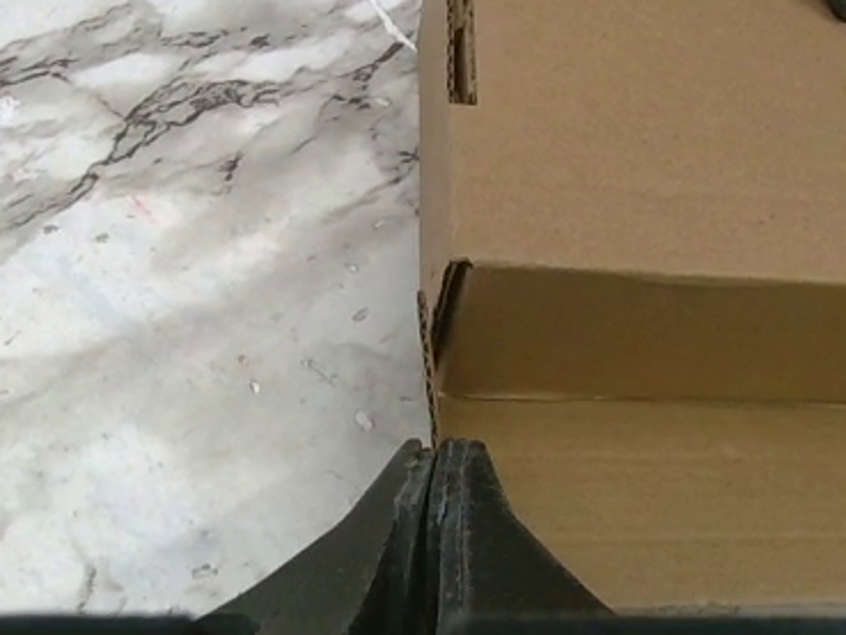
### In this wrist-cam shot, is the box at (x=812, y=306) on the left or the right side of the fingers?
right

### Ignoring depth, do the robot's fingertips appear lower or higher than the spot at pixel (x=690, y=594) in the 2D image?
higher

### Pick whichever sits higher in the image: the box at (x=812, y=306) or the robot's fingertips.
the box at (x=812, y=306)

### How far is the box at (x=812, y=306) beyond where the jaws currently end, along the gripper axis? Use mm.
25

